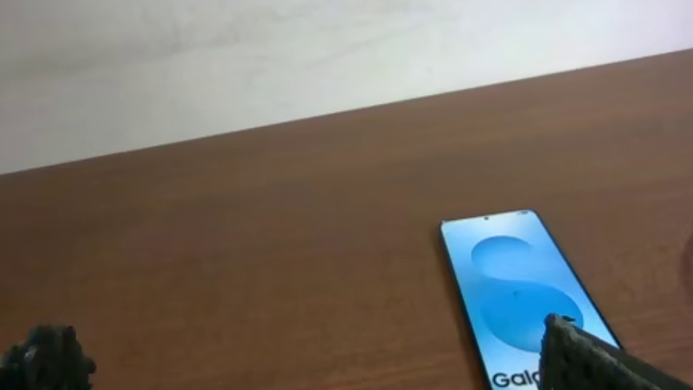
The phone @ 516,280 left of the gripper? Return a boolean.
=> False
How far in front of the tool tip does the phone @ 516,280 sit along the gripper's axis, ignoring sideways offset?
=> 187 millimeters
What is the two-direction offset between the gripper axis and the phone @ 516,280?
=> 135 millimeters to the right and 129 millimeters down
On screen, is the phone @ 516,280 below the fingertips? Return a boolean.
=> False
